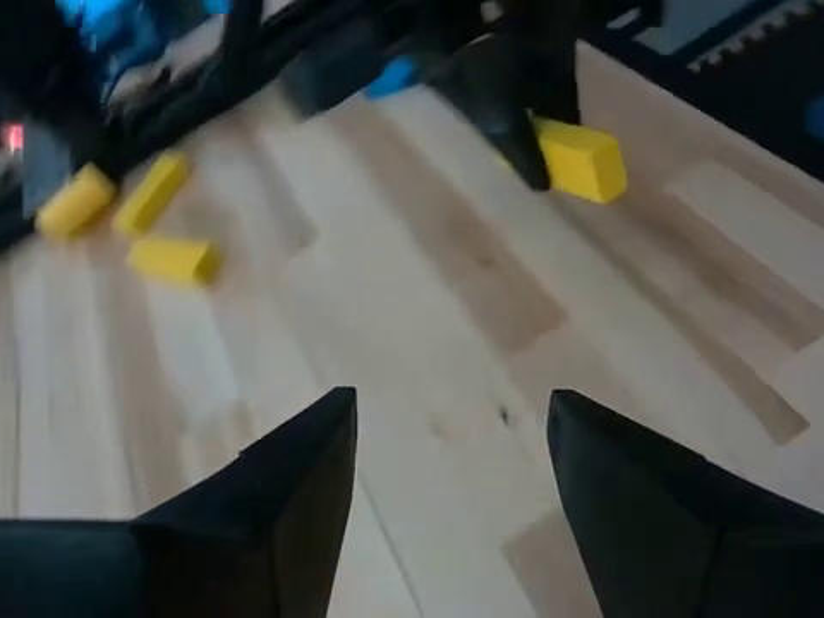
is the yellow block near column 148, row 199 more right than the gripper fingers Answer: no
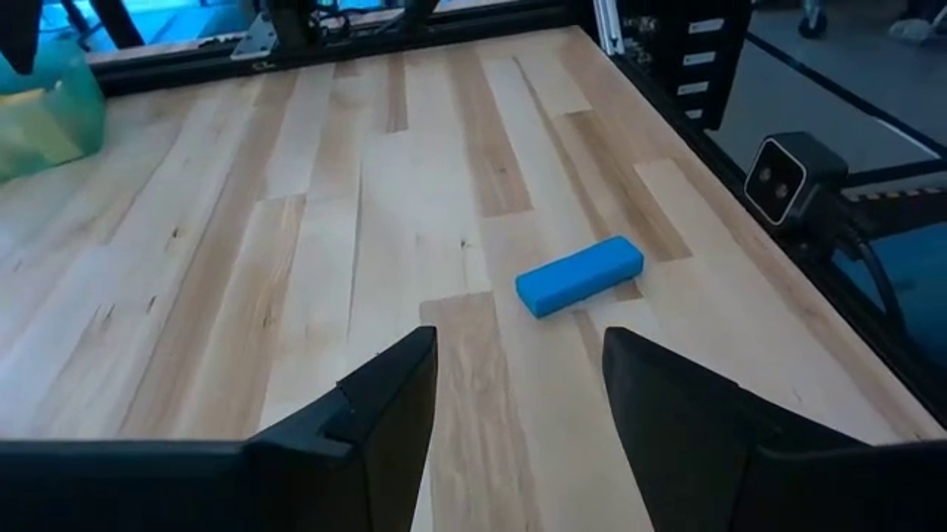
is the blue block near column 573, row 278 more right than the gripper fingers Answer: yes
